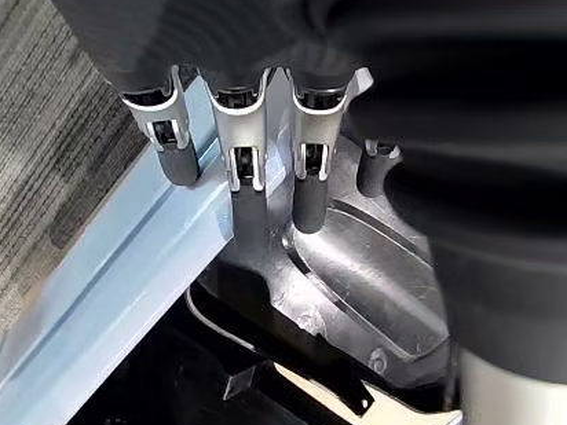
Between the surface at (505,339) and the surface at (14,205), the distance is 62.6cm.
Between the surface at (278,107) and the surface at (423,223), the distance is 10.2cm.
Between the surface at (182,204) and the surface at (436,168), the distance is 11.8cm.
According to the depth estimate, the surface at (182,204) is 16.4cm from the camera.
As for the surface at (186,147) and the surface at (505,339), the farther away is the surface at (186,147).
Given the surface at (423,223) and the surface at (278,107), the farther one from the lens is the surface at (278,107).
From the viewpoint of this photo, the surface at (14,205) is 55.7cm away.
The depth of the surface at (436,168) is 6.3cm.
